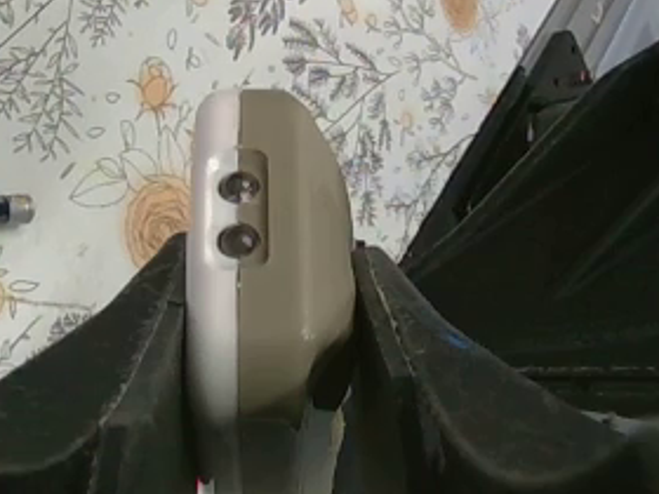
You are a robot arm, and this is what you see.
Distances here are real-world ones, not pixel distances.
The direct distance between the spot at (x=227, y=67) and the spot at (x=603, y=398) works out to 25.4 centimeters.
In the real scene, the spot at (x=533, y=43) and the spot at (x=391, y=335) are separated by 52.7 centimeters, point to point.
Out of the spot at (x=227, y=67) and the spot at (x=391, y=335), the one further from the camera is the spot at (x=227, y=67).
